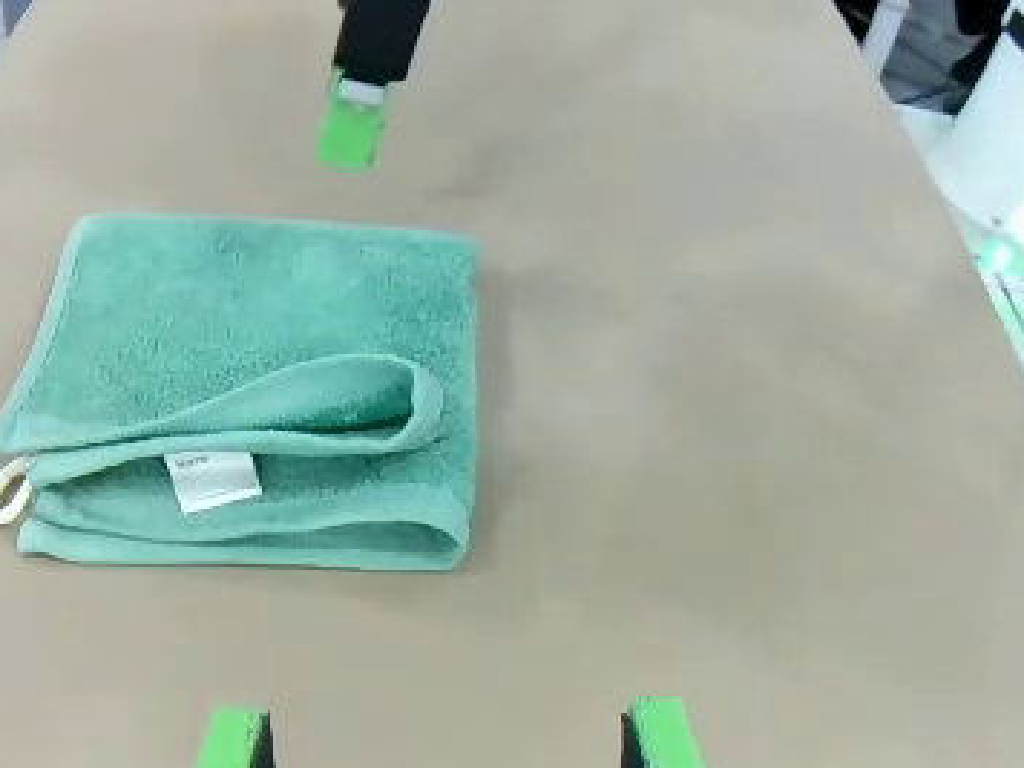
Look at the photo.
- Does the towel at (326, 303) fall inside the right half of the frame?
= no
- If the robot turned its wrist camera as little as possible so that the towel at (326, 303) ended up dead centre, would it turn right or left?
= left
